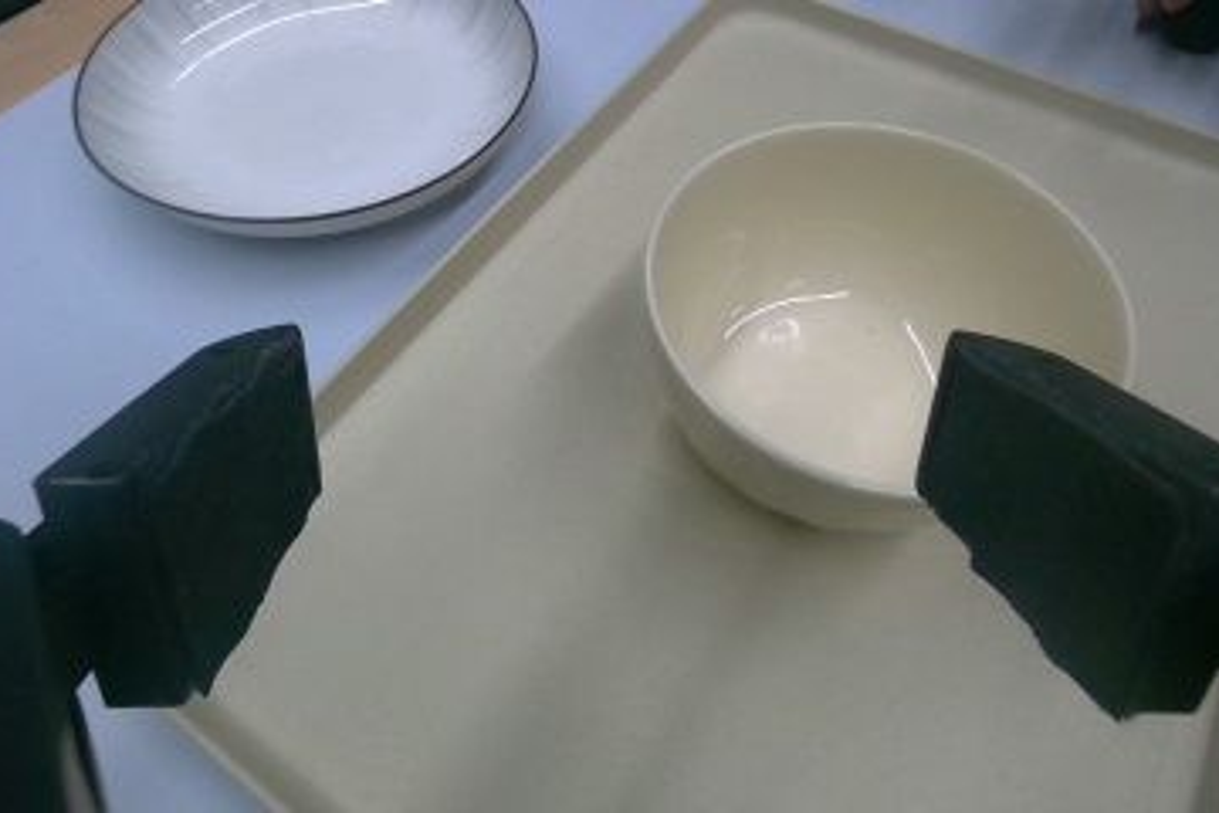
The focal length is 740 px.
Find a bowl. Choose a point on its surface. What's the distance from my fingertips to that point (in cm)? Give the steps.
Where the fingertips would meet: at (601, 374), depth ~ 10.8 cm
Bowl: at (851, 238), depth ~ 23.8 cm
Forward = object depth - fingertip depth = 23.8 - 10.8 = 13.0 cm
Right of the fingertips ~ 8.7 cm
Down from the fingertips ~ -5.0 cm
Distance = sqrt(forward**2 + right**2 + down**2) = sqrt(13.0**2 + 8.7**2 + (-5.0)**2) = 16.4 cm
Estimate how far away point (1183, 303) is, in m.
0.262
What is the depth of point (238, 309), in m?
0.267
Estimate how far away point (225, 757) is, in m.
0.179
